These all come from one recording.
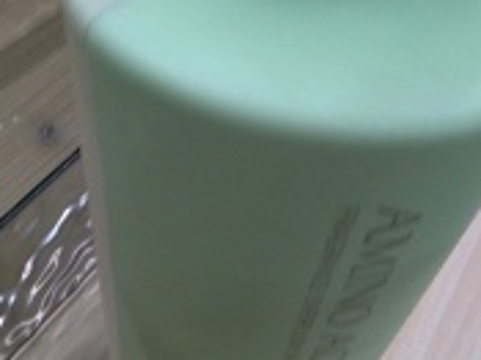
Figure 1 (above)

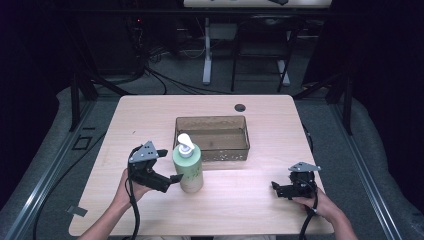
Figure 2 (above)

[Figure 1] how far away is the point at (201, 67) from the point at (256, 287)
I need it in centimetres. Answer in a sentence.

It's about 3.9 cm.

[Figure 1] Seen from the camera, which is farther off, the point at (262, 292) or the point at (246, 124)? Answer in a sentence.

The point at (262, 292) is more distant.

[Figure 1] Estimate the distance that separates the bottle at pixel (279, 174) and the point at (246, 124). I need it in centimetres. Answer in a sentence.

It comes to 0.9 cm.

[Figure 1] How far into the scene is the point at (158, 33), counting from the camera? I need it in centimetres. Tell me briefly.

Maybe 7.8 cm.

